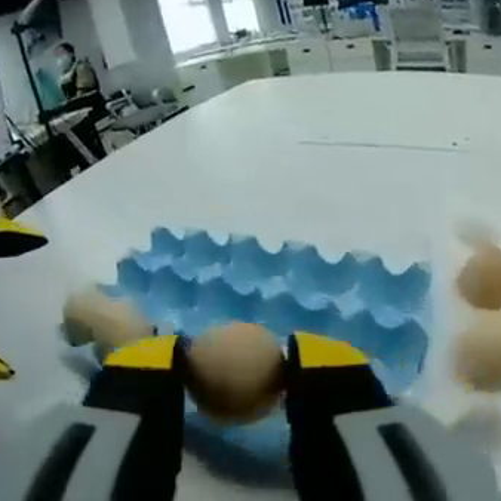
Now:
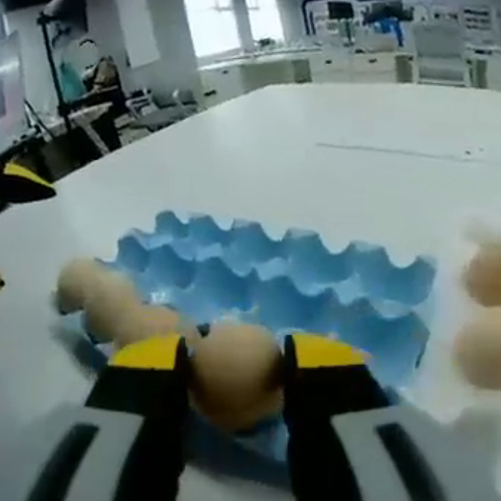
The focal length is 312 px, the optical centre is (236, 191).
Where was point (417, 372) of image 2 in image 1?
[418, 378]
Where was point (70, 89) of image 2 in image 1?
[49, 96]
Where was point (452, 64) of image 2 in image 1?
[431, 47]
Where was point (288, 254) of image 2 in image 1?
[288, 269]
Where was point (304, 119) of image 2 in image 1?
[288, 116]
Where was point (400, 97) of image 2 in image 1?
[381, 86]
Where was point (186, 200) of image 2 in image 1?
[178, 214]
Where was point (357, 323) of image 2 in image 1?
[360, 336]
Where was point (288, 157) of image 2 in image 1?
[275, 159]
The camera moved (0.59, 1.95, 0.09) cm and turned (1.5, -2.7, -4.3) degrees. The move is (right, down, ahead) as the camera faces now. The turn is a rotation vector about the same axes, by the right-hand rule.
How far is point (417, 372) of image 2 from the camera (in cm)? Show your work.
In image 1: (418, 378)
Lens distortion: too large to triangulate
Estimated depth ≈ 10.4 cm
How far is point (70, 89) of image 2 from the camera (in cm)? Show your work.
In image 1: (49, 96)
Lens distortion: too large to triangulate
Estimated depth ≈ 159.1 cm
